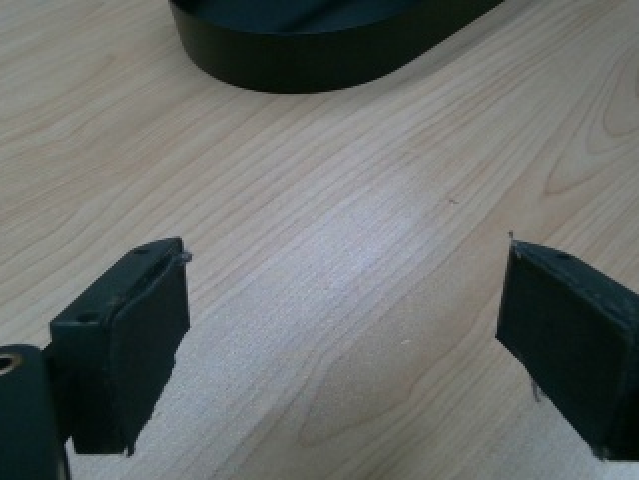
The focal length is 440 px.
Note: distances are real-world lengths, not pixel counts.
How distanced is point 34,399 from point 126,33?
0.26 meters

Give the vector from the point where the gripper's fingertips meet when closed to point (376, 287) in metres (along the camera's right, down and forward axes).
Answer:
(0.015, 0.009, 0.037)

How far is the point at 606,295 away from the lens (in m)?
0.07

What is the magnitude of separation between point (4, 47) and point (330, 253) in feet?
0.80

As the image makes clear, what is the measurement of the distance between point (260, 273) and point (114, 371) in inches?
3.53

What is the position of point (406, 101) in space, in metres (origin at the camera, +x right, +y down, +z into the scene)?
(0.040, -0.065, 0.204)

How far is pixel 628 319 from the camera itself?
0.07m

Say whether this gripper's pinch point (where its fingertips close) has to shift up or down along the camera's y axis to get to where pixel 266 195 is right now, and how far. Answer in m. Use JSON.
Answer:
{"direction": "up", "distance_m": 0.026}

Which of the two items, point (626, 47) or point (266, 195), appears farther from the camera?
point (626, 47)

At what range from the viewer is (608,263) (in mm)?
152

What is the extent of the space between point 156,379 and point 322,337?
0.220ft

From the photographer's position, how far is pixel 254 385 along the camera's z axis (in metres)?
0.13

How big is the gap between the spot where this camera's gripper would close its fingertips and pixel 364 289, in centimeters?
3.9

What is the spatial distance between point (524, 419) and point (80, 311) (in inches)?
4.69

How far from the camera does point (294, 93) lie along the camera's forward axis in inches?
8.31

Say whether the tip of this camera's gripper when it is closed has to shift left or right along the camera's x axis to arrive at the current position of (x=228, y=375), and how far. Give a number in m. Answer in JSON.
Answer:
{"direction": "left", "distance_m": 0.034}

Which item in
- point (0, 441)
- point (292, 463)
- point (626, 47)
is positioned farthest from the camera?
point (626, 47)

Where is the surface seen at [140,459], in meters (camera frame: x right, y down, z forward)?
(-0.052, 0.063, 0.122)

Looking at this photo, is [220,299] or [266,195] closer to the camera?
[220,299]

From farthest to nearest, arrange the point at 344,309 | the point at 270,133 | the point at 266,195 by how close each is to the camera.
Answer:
1. the point at 270,133
2. the point at 266,195
3. the point at 344,309

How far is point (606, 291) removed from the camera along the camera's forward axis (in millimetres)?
74

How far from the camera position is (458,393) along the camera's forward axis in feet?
0.43

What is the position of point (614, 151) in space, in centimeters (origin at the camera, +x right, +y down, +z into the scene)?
(12.0, -3.6, 18.1)

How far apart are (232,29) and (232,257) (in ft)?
0.35

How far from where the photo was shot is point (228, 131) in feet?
0.65

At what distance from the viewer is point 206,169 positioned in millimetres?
186
